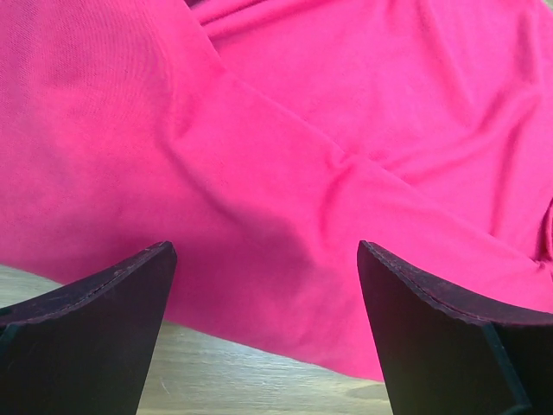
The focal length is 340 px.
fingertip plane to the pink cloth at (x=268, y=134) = 0.061 metres
